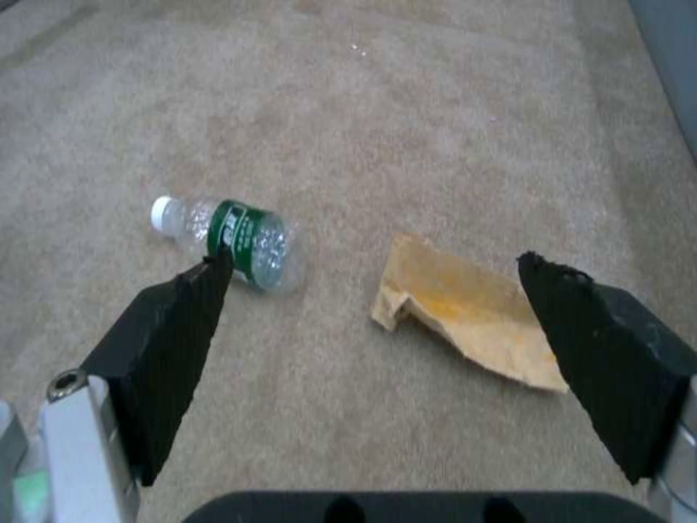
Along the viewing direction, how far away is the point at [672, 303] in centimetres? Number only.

38.1

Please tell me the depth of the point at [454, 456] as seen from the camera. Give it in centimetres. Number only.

29.7

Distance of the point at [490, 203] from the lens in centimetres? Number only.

45.4

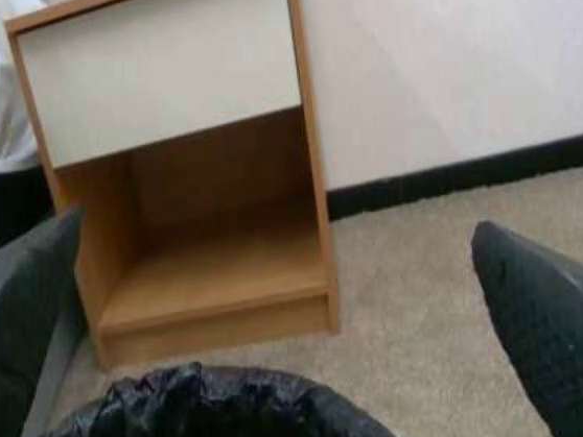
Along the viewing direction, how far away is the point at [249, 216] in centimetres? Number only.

100.2

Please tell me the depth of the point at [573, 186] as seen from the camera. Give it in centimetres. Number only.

99.1

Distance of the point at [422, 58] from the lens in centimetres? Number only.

97.1

